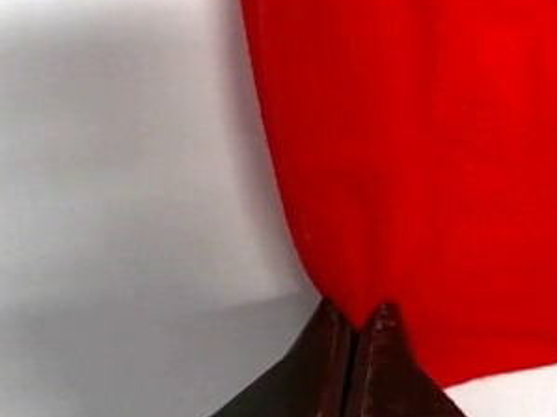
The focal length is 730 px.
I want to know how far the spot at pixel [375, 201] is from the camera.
~14.6 centimeters.
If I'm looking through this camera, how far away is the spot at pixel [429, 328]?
~15.6 centimeters.
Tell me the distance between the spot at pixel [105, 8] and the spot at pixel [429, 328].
~9.0 centimeters.
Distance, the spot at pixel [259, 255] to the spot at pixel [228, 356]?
~2.2 centimeters.
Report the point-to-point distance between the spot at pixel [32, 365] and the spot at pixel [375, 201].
~7.2 centimeters.
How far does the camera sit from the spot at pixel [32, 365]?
~14.2 centimeters.
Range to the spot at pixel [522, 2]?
~14.2 centimeters.
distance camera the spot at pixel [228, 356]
~15.0 centimeters.
